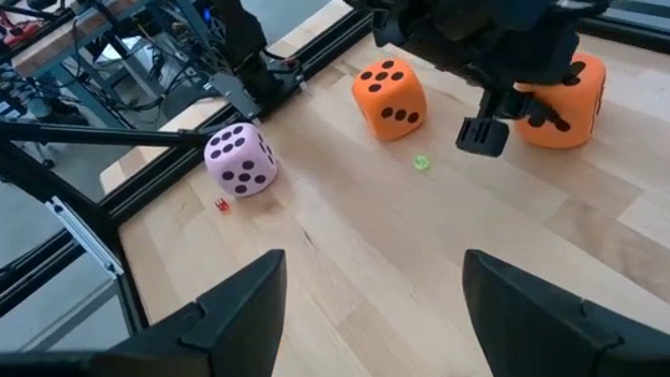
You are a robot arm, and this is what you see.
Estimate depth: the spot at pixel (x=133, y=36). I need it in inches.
Its depth is about 114 in.
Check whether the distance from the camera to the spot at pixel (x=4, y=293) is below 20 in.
Nope
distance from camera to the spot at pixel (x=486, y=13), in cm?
It's about 31 cm away.
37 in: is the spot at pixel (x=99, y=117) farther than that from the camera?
Yep
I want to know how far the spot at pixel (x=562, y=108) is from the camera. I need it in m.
It's 0.42 m away.
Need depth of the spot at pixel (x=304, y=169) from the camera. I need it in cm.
About 60 cm.
